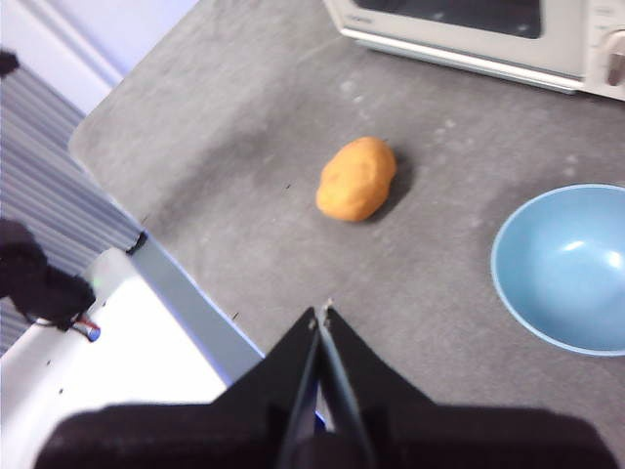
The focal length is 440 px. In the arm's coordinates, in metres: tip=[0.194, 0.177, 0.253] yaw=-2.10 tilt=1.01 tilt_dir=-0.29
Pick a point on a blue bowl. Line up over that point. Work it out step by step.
Blue bowl: at (559, 248)
Where the gripper would land: (435, 446)
Offset right in the picture ≈ 0.117 m
Offset up in the picture ≈ 0.136 m
Picture right, in the arm's axes = (cos(yaw), sin(yaw)) = (cos(-2.10), sin(-2.10)) = (-0.505, -0.863)
Picture up, in the arm's axes = (-sin(yaw), cos(yaw)) = (0.863, -0.505)
Move = offset right * picture right + offset up * picture up = 0.117 * (-0.505, -0.863) + 0.136 * (0.863, -0.505) = (0.058, -0.170) m
Goal = tip + move = (0.194, 0.177) + (0.058, -0.170) = (0.252, 0.007) m
Length of the move = sqrt(0.058^2 + (-0.170)^2) = 0.180 m
Lined up before the move (within 0.02 m)? 0.180 >= 0.02, so no
